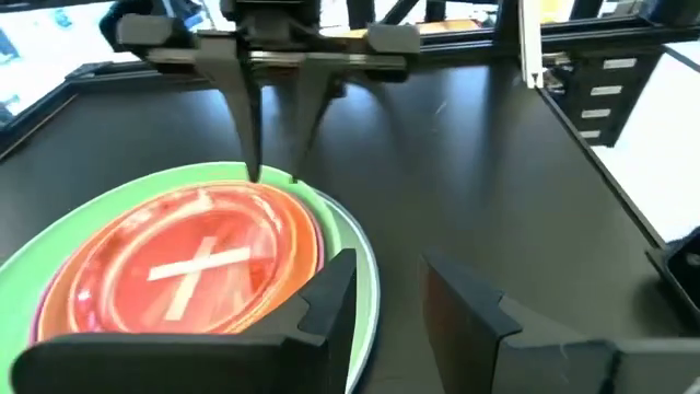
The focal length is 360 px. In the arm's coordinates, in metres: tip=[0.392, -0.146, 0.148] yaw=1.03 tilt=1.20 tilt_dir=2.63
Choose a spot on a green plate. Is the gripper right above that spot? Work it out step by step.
Green plate: pixel (27, 271)
Going straight down, the gripper lands: below the picture
Gap right in the picture ≈ -0.259 m
Gap up in the picture ≈ 0.089 m
Picture right, in the arm's axes = (cos(yaw), sin(yaw)) = (cos(1.03), sin(1.03)) = (0.515, 0.857)
Picture up, in the arm's axes = (-sin(yaw), cos(yaw)) = (-0.857, 0.515)
Move = gap right * picture right + gap up * picture up = -0.259 * (0.515, 0.857) + 0.089 * (-0.857, 0.515) = (-0.210, -0.176) m
New position = tip + move = (0.392, -0.146) + (-0.210, -0.176) = (0.182, -0.322) m
Length of the move = sqrt((-0.210)^2 + (-0.176)^2) = 0.274 m
Lined up (within 0.02 m)? 0.274 >= 0.02, so no
